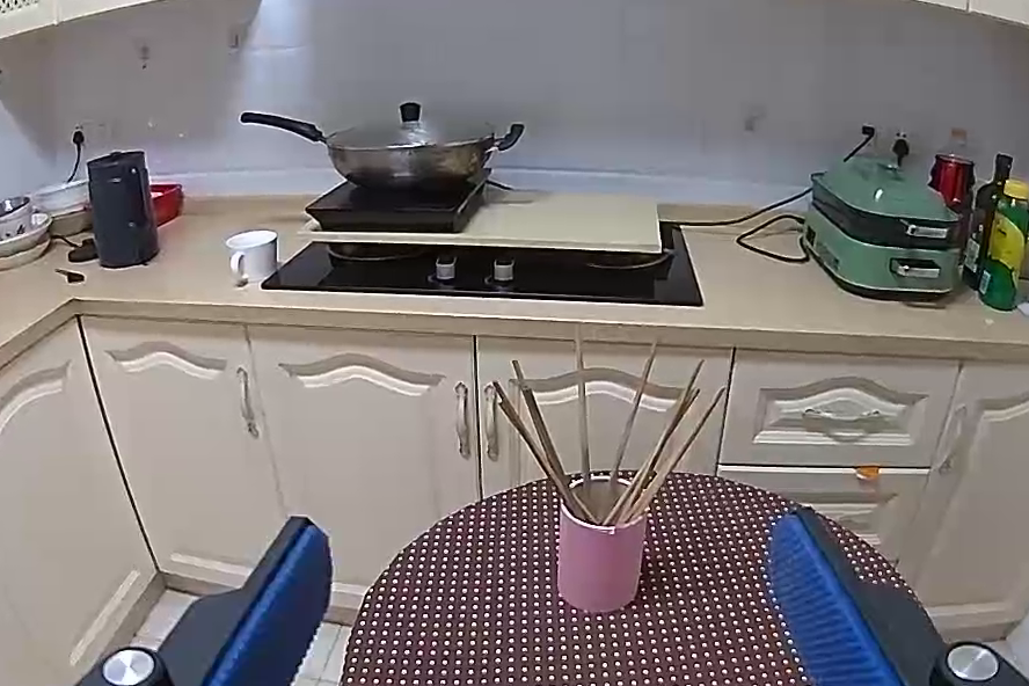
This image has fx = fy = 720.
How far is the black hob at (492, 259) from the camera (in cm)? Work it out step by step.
Actual size ~ 74.2 cm
Opposite edges: (298, 253), (692, 266)
Apparent size = sqrt((692 - 298)**2 + (266 - 253)**2) = 394 px
Distance = focal length * actual size / apparent size = 720 * 74.2 / 394 = 135.6 cm
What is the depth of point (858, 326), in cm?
105.3
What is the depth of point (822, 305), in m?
1.123
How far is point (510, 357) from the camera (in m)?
1.102
